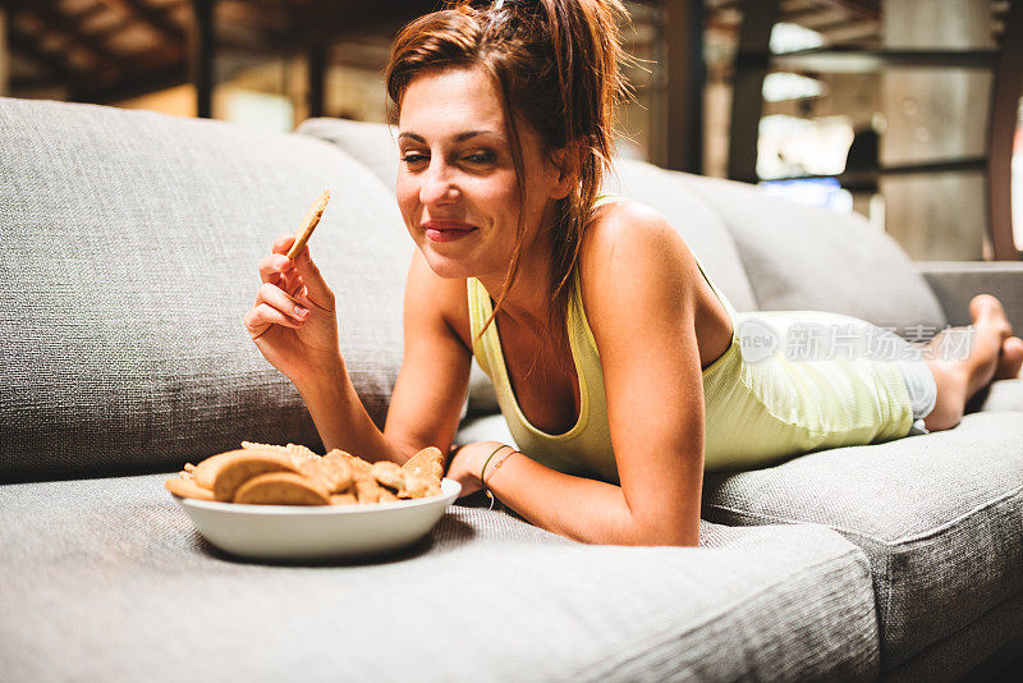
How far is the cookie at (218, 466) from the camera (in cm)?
63.1
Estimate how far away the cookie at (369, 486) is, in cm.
65.6
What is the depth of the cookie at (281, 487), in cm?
60.3
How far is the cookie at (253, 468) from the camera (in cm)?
60.9
